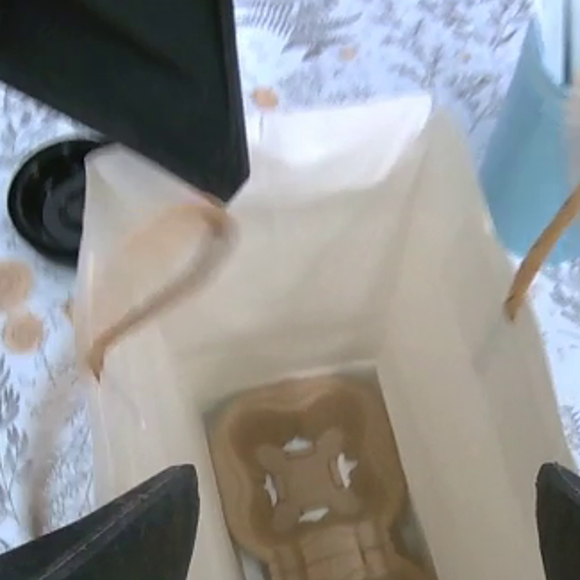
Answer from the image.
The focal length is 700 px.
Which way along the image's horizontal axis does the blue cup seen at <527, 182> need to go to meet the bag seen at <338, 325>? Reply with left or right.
Left

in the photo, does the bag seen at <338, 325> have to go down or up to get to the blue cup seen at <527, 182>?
Up

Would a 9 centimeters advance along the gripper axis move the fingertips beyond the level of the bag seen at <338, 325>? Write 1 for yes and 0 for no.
0

